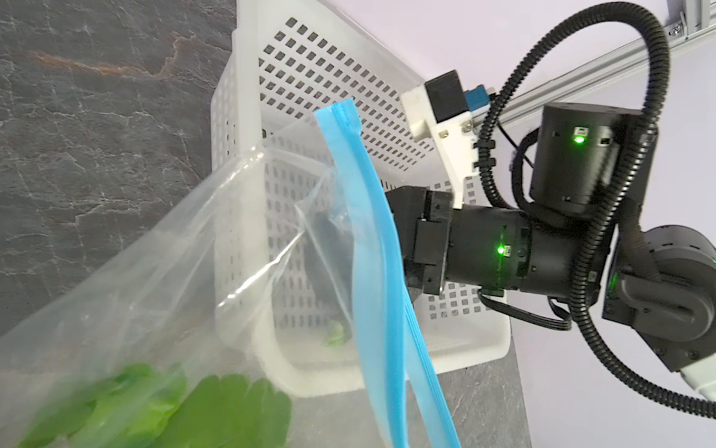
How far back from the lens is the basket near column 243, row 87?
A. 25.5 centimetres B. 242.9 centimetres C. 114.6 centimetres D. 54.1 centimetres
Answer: A. 25.5 centimetres
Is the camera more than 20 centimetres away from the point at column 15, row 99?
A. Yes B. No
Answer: A. Yes
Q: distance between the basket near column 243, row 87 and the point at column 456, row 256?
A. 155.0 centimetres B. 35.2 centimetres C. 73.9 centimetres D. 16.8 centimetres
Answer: D. 16.8 centimetres
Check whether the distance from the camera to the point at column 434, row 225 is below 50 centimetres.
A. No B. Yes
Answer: B. Yes
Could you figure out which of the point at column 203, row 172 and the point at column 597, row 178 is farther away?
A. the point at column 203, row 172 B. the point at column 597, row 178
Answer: A. the point at column 203, row 172
